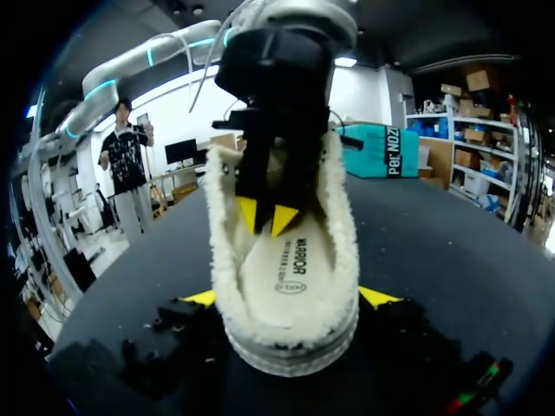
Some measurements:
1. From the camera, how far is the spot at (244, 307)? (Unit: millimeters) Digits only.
62
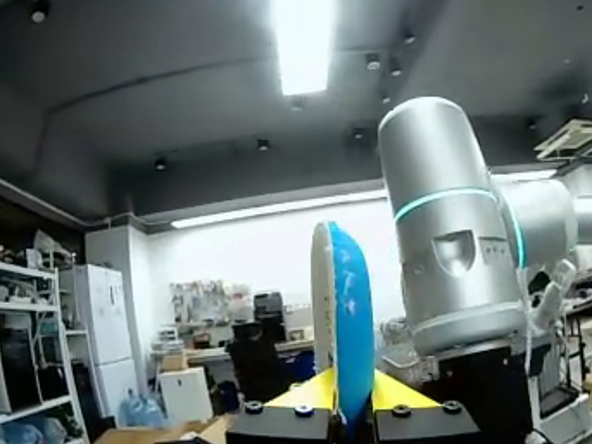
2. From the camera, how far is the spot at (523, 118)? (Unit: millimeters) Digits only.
4638
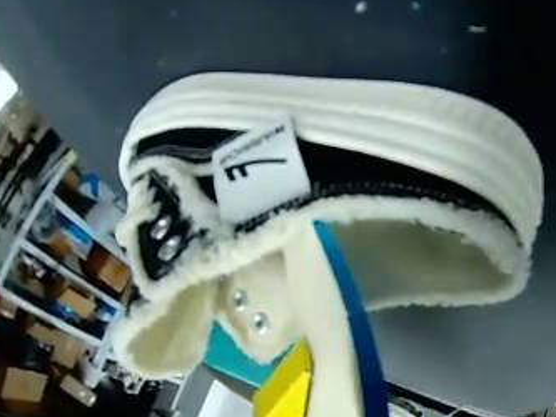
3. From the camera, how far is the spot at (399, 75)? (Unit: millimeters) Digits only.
117
